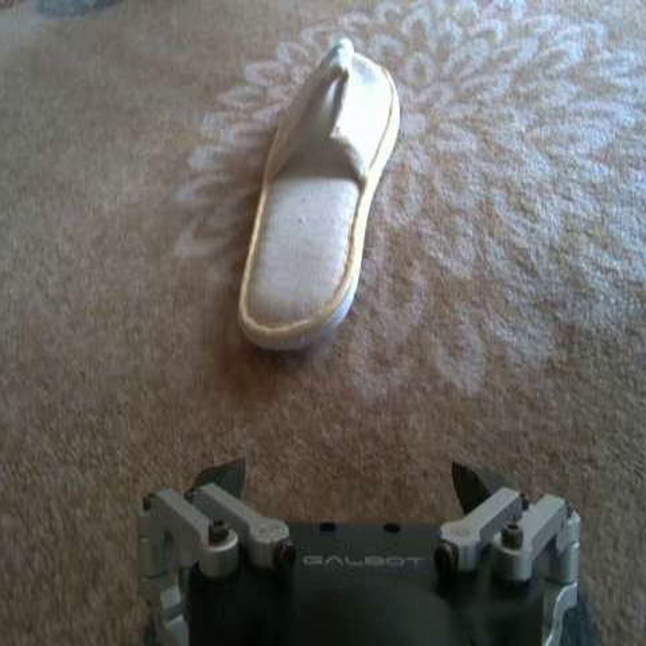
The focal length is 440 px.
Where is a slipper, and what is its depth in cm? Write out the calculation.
Location: (331, 147)
Endpoints: (278, 349), (356, 54)
Apparent span = sqrt((356 - 278)^2 + (349 - 54)^2) = 305 px
True span ≈ 23.7 cm
Depth = focal length * true span / apparent span = 440 * 23.7 / 305 = 34.2 cm
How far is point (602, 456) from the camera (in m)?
0.21
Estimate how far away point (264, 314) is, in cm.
27.4
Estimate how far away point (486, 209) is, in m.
0.32
